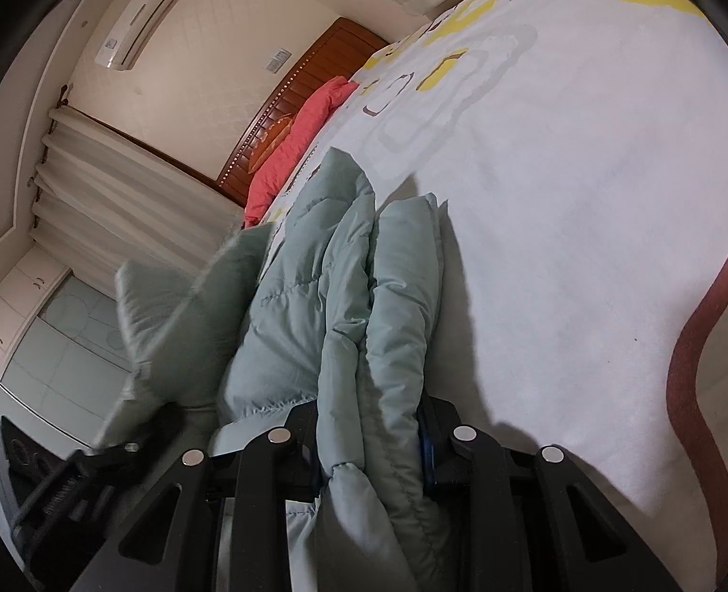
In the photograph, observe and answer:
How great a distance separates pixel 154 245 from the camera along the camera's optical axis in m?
1.683

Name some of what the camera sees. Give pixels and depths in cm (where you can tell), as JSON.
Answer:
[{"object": "headboard", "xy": [313, 82], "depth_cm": 136.9}, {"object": "jacket", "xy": [179, 330]}, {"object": "white wall air conditioner", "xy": [131, 29]}]

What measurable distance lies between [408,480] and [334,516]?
0.074ft

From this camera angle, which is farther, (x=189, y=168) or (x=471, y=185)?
(x=189, y=168)

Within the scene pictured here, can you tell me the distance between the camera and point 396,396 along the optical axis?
0.086m

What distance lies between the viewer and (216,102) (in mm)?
1381

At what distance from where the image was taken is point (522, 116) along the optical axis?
123 millimetres

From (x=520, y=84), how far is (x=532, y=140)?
72 mm

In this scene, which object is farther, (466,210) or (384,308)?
(466,210)

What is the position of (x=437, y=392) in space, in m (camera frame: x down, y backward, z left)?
(0.035, -0.101, -0.027)

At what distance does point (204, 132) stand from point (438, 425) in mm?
2074

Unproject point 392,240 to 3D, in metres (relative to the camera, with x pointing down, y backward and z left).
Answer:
(-0.023, -0.121, -0.012)

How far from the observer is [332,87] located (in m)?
1.049

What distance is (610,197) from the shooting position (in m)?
0.070

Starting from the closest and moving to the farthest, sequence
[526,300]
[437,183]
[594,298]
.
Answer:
[594,298] → [526,300] → [437,183]

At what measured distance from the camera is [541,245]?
9.0cm

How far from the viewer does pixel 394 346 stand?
0.097 m

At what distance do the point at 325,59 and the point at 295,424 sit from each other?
6.154ft
